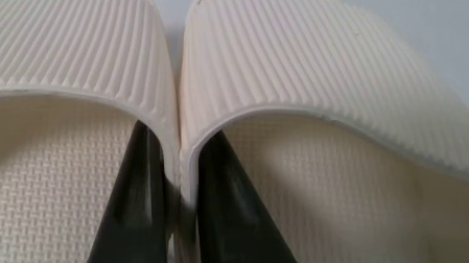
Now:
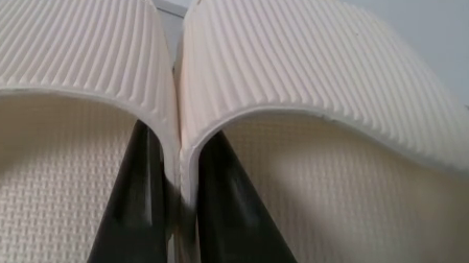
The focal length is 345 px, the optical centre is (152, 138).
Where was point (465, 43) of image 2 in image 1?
out of view
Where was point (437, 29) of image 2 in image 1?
out of view
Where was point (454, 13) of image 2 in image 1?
out of view
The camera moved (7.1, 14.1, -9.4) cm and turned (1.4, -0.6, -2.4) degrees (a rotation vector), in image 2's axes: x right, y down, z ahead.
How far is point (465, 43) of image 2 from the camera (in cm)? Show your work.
In image 1: out of view, so can't triangulate
Depth by eye ≈ 48.5 cm
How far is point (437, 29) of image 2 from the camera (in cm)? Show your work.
In image 1: out of view, so can't triangulate
Depth by eye ≈ 49.3 cm
